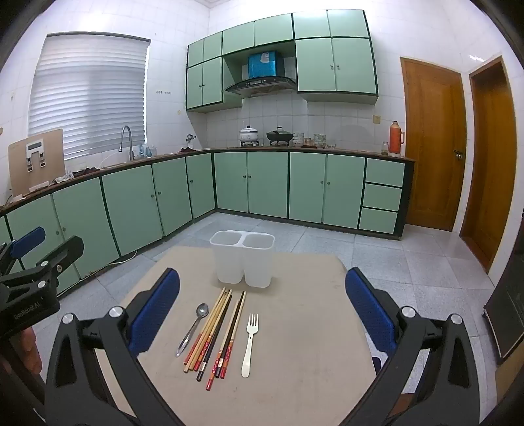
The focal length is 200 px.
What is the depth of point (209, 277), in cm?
52.0
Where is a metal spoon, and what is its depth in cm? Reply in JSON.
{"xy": [193, 328], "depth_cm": 35.2}
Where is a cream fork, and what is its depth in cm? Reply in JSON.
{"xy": [250, 343], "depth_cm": 32.6}
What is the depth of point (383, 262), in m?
1.349
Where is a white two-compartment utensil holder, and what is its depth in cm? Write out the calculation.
Position in the image: (242, 259)
Edge pixels: (214, 256), (271, 261)
Apparent span = √((271 − 214)² + (261 − 256)²) = 57 px
Real span ≈ 13.9 cm
Distance from the camera = focal length × real span ÷ apparent span = 200 × 13.9 ÷ 57 = 48.8 cm
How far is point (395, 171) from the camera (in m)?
1.451
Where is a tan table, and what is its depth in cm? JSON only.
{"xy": [294, 360], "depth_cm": 28.6}
